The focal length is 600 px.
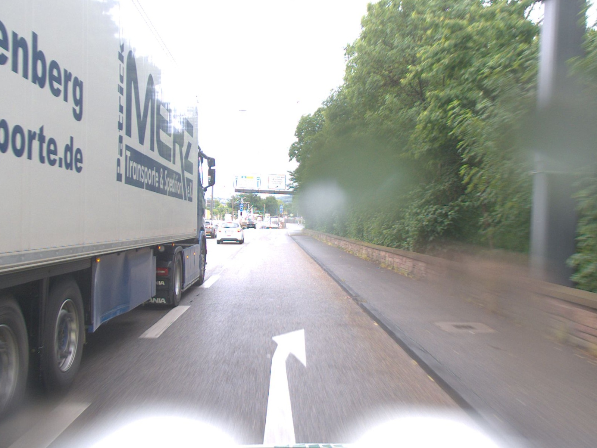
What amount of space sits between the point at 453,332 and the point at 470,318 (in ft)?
4.53

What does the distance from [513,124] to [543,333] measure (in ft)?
18.4

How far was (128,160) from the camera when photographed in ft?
21.7

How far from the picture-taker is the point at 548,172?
9.98m

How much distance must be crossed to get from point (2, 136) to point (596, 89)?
8853 mm

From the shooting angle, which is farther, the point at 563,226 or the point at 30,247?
the point at 563,226

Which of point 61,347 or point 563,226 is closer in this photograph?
point 61,347

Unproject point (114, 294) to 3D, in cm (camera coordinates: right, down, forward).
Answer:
(-197, 72, 643)

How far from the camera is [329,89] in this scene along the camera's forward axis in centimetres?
2258

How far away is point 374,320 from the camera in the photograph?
952 cm

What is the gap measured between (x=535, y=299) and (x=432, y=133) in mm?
8357

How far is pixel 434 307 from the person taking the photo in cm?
1040

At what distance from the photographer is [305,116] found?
61447 millimetres

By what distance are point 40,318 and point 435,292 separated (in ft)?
29.9

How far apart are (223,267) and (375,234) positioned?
26.1 feet

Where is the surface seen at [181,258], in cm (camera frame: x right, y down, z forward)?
(-210, 59, 1084)

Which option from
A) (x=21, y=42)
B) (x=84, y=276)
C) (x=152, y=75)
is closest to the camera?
(x=21, y=42)

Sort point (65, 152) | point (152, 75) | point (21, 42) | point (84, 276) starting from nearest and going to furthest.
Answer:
1. point (21, 42)
2. point (65, 152)
3. point (84, 276)
4. point (152, 75)

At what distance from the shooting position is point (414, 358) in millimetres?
6883

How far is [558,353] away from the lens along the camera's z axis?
6.73m

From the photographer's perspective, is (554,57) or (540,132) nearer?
(554,57)

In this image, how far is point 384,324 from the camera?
9.03 meters

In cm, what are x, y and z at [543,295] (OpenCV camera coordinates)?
(339, 94, 837)
